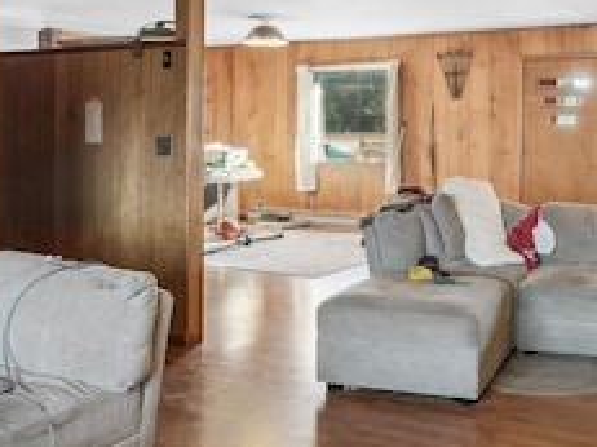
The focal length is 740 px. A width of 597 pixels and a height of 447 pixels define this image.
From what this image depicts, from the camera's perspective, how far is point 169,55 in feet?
15.9

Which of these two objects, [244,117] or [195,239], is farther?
[244,117]

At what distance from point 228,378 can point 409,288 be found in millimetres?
1095

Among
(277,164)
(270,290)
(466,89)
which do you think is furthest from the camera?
(277,164)

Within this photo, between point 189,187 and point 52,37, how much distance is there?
303 centimetres

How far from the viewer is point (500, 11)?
7036mm

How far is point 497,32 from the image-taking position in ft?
27.5

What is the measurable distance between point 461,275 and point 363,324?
2.61ft

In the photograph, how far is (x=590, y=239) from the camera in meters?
4.54

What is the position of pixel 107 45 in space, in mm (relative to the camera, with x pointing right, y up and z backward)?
(-1248, 1226, -5214)

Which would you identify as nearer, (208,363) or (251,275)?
(208,363)

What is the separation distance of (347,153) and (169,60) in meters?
5.30

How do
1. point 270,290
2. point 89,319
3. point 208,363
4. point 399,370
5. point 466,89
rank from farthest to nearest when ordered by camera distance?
point 466,89
point 270,290
point 208,363
point 399,370
point 89,319

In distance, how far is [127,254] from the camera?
209 inches

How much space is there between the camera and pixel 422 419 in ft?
11.4

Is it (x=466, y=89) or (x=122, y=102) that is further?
(x=466, y=89)

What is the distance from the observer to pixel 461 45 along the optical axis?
867 centimetres

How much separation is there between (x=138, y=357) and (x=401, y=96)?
23.4ft

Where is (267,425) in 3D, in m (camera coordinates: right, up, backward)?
(-0.11, -0.90, -3.54)

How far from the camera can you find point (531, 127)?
8289 mm

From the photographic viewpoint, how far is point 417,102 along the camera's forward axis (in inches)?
362

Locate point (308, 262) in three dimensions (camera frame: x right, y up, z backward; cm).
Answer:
(15, -35, -736)

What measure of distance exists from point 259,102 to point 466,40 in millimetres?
3294
